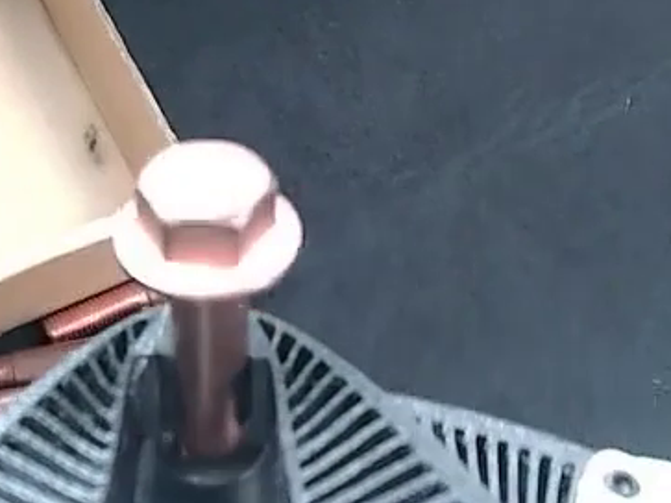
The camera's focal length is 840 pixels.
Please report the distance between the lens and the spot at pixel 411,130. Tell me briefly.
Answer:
It's roughly 28.9 cm from the lens.
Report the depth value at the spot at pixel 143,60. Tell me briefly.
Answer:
It's roughly 26.8 cm from the lens.
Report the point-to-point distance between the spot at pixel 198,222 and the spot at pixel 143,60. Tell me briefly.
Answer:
Straight line: 19.4 cm.
